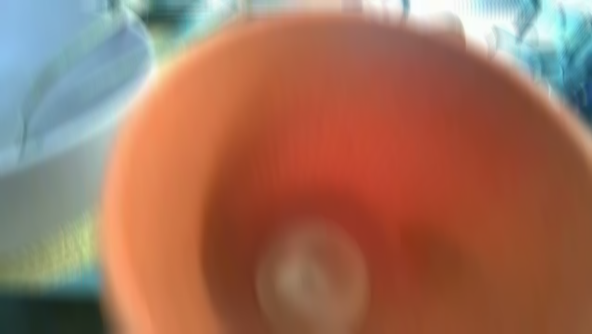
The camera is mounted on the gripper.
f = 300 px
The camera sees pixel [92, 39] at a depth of 14.8 cm.
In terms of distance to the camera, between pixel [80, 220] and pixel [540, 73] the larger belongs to pixel [540, 73].
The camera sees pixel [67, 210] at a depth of 10.8 cm.
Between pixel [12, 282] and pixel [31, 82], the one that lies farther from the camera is pixel [31, 82].
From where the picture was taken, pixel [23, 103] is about 17.1 cm away.
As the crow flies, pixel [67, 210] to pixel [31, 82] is 10.7 cm.
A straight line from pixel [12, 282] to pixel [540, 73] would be 349.3 cm long.
